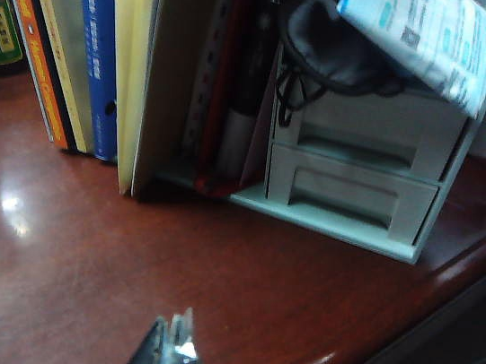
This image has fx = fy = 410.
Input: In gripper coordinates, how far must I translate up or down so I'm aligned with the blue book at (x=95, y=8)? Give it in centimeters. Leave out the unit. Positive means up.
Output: 2.5
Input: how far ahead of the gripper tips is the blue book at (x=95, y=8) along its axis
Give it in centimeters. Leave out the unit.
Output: 25.6
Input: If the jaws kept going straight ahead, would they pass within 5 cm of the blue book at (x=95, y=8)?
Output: no
